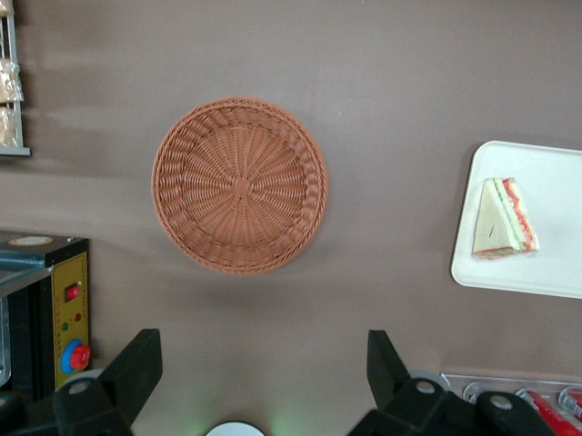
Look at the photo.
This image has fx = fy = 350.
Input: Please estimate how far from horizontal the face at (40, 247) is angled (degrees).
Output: 89
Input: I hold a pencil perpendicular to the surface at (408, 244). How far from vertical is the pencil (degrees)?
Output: 0
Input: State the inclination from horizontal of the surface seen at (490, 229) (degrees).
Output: 88
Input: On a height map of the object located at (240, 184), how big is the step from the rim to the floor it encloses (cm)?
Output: 4.7
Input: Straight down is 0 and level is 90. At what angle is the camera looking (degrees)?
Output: 9
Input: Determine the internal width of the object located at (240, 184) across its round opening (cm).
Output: 27.6
